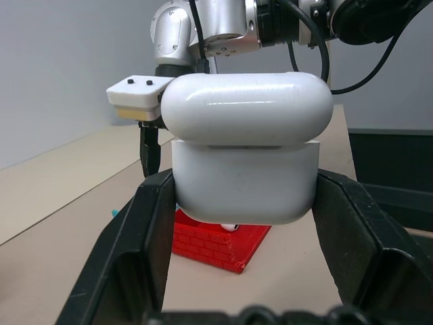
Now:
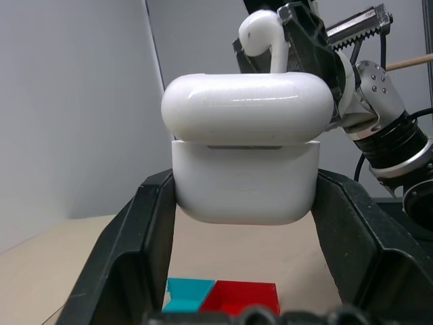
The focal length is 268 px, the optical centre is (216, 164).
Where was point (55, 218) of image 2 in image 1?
[101, 124]
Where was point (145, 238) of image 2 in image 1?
on the gripper
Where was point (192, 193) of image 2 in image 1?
moved
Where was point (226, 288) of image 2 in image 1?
hidden
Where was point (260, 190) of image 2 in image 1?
moved
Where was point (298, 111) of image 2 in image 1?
moved
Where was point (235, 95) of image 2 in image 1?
moved
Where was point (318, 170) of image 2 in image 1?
on the gripper
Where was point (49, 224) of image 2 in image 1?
[95, 128]
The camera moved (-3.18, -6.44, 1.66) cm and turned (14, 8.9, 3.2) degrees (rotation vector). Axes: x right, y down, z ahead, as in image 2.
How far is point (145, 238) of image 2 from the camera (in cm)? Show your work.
In image 1: it moves with the camera, so can't triangulate
Estimated depth ~ 6.2 cm
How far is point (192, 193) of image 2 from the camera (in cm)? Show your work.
In image 1: it moved, so can't triangulate
Estimated depth ~ 8.9 cm
